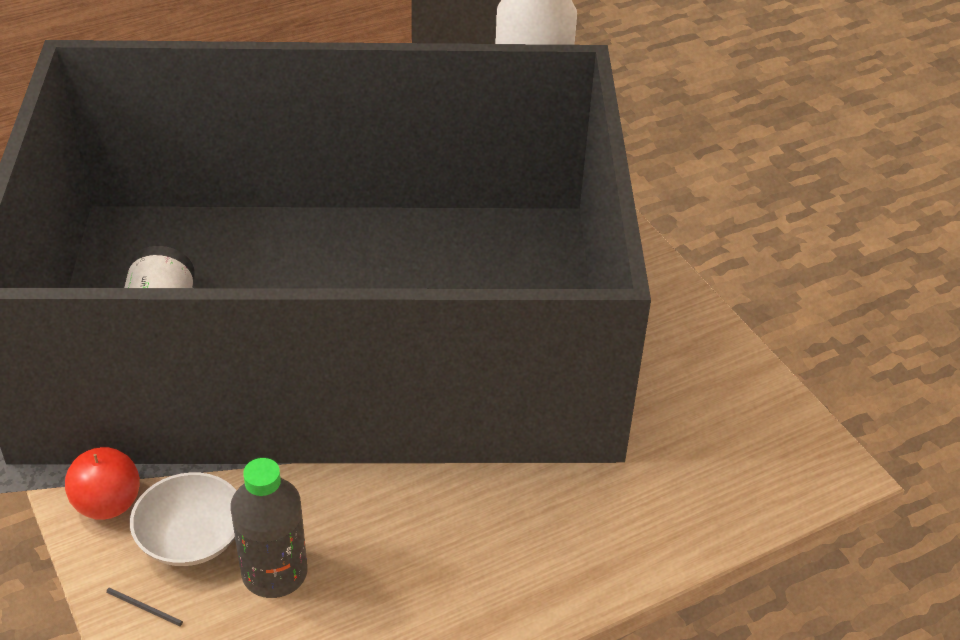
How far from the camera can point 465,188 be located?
157.7 cm

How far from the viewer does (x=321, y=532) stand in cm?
126.0

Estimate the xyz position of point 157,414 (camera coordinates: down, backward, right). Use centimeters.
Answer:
(8.8, -126.2, -30.0)

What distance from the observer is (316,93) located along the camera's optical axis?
58.24 inches

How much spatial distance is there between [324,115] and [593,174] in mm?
305

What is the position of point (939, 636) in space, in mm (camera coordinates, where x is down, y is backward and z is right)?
(459, -1965, 666)

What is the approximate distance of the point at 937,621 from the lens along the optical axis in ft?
6.51

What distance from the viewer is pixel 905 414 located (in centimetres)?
227.4

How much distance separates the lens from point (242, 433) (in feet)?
4.21

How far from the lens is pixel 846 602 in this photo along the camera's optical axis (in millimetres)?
2002

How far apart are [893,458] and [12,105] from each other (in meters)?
1.45

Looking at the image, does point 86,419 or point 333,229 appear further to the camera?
point 333,229

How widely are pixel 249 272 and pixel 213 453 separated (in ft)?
0.90

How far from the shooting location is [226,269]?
151.0cm

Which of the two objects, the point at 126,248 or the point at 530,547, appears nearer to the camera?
the point at 530,547

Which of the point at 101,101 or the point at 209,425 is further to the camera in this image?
the point at 101,101

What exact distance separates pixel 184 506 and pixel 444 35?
5.915ft
